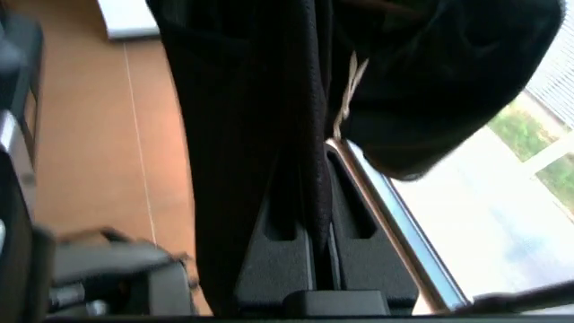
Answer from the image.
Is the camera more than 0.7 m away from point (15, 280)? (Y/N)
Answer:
N
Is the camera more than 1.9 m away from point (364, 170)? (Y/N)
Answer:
N
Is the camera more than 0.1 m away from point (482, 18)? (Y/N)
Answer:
Y
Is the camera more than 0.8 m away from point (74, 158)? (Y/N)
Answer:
Y
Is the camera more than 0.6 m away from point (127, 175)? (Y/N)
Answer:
Y
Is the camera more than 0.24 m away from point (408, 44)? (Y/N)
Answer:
Y
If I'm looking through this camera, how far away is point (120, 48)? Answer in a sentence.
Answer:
Point (120, 48) has a depth from the camera of 1.61 m.
